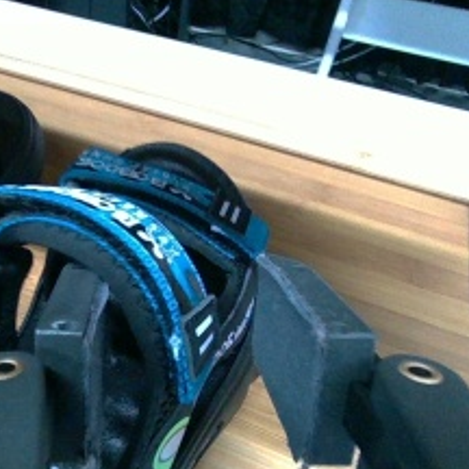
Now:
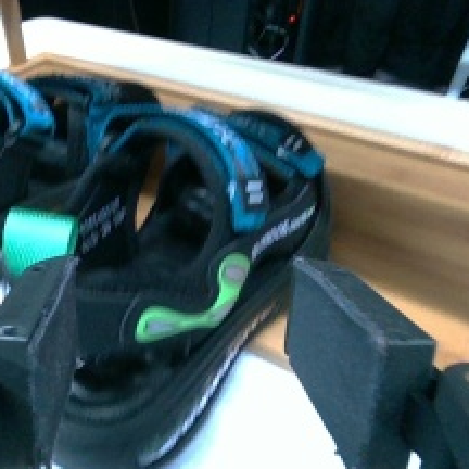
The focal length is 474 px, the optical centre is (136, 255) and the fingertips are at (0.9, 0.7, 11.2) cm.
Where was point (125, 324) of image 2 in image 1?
out of view
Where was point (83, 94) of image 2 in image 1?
out of view
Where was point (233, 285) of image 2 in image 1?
[169, 458]
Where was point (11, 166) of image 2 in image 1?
out of view
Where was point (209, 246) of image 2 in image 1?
[144, 434]
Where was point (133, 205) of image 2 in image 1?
[11, 312]
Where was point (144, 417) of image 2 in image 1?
out of view
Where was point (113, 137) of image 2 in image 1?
out of view
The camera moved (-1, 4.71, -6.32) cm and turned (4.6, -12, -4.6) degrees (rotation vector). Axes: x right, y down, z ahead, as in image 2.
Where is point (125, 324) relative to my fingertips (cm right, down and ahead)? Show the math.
In image 1: out of view, so can't triangulate
Depth by eye ≈ 13.0 cm
Right of the camera = (x − centre x) × depth / focal length = (125 − 136) × 13.0 / 474 = -0.3 cm
Down from the camera = (y − centre y) × depth / focal length = (324 − 255) × 13.0 / 474 = 1.9 cm
From the fingertips = (right, down, depth) − fingertips = (-0.3, 1.9, 13.0) − (0.9, 0.7, 11.2) = (-1.2, 1.2, 1.8) cm
Is that point where the fingertips would close? maybe
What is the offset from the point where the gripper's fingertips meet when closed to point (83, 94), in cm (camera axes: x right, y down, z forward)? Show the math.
In image 1: out of view, so can't triangulate
Depth by eye ≈ 23.6 cm
Right of the camera = (x − centre x) × depth / focal length = (83 − 136) × 23.6 / 474 = -2.6 cm
Down from the camera = (y − centre y) × depth / focal length = (94 − 255) × 23.6 / 474 = -8.0 cm
From the fingertips = (right, down, depth) − fingertips = (-2.6, -8.0, 23.6) − (0.9, 0.7, 11.2) = (-3.5, -8.7, 12.4) cm
Is that point where the fingertips would close? no
